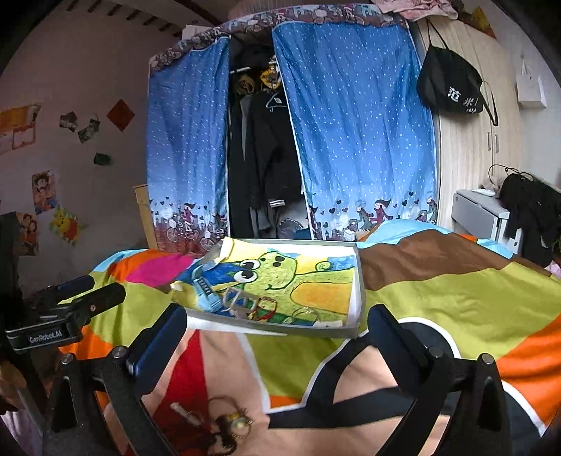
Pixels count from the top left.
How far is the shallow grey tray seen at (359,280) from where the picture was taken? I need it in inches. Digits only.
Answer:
15.1
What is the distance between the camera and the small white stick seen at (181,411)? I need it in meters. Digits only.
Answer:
0.234
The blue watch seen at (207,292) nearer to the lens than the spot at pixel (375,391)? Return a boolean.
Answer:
false
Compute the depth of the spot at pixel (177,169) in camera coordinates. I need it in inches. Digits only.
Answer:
46.0
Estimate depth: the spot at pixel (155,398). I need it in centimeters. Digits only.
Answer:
24.3
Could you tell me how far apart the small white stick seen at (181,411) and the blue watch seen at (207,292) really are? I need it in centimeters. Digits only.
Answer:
22.9
